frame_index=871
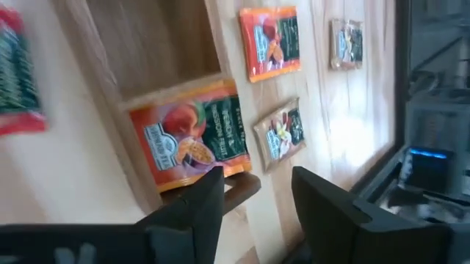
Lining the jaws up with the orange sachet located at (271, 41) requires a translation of 1.0 in right and 2.3 in up.
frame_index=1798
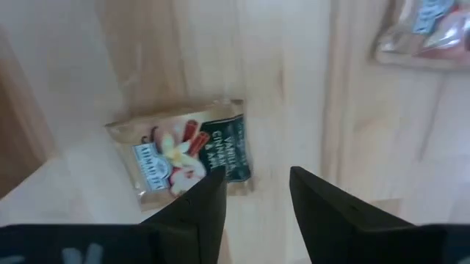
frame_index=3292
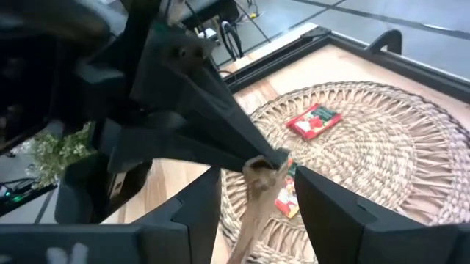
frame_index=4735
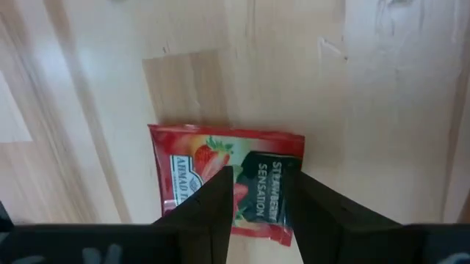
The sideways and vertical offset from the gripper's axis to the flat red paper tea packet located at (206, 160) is 0.9 in left and 0.2 in up.
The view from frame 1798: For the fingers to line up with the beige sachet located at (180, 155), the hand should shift 1.7 in left.
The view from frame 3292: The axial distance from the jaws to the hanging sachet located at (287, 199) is 7.2 in.
